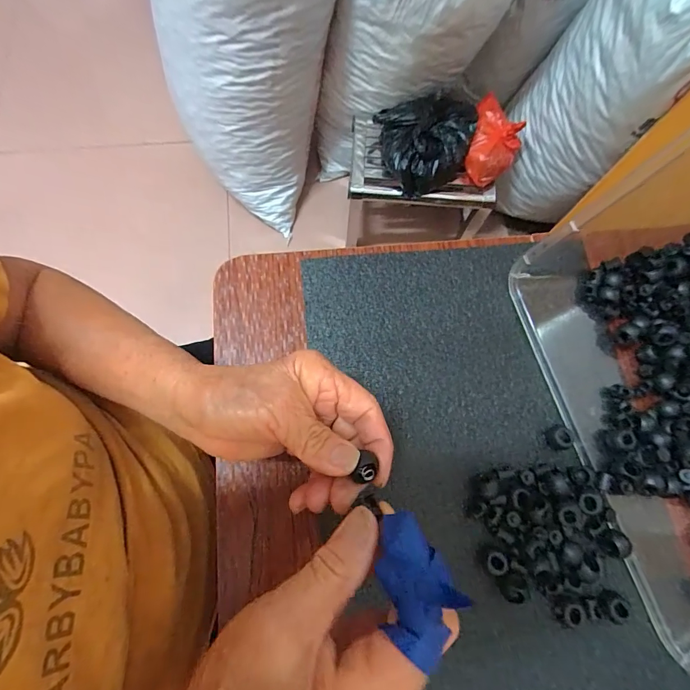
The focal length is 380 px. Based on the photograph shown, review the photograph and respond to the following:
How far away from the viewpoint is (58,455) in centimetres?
21.9

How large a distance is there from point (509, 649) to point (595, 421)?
172 mm

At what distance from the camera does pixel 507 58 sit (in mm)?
766

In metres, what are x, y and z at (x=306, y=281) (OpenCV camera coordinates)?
(-0.032, -0.053, 0.311)

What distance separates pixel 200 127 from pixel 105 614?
0.780m

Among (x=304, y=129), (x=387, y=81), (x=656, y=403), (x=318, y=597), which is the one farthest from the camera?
(x=304, y=129)

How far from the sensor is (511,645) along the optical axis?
9.84 inches

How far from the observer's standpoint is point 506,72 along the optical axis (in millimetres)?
795

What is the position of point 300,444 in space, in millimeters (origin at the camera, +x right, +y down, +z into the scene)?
(-24, 54, 203)

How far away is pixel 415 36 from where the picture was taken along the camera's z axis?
61.2cm

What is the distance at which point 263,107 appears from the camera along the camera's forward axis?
70.5 centimetres

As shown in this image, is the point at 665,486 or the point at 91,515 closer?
the point at 91,515

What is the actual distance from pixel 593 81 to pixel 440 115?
24.0 centimetres

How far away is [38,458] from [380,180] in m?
0.699

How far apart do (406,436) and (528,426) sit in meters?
0.095

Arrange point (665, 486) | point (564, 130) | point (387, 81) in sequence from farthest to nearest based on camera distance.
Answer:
point (387, 81) > point (564, 130) > point (665, 486)

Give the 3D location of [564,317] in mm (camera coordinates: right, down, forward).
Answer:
(184, -23, 316)

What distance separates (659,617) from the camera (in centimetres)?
25.0

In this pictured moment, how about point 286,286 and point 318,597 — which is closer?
point 318,597

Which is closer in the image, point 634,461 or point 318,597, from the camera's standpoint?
point 318,597

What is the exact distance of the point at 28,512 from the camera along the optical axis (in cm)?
19.7

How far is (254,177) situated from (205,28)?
10.66 inches

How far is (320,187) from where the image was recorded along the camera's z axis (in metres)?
0.994
